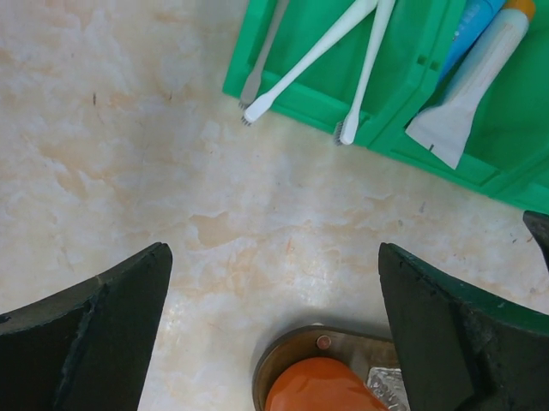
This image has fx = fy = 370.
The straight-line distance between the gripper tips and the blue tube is 26.7 cm.
